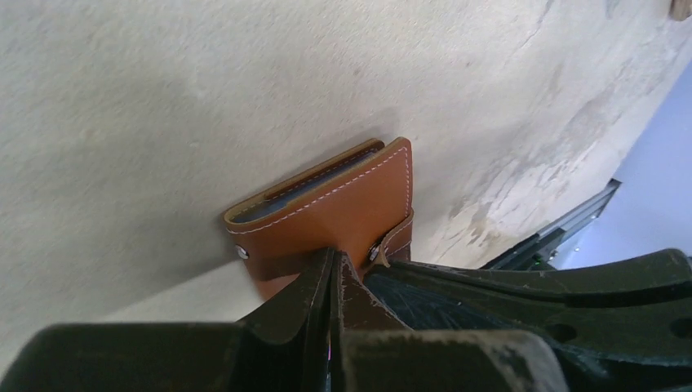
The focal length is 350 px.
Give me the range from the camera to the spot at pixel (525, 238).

Approximately 416 millimeters.

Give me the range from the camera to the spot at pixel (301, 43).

Approximately 108 millimeters.

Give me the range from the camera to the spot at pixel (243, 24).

Approximately 95 millimeters.

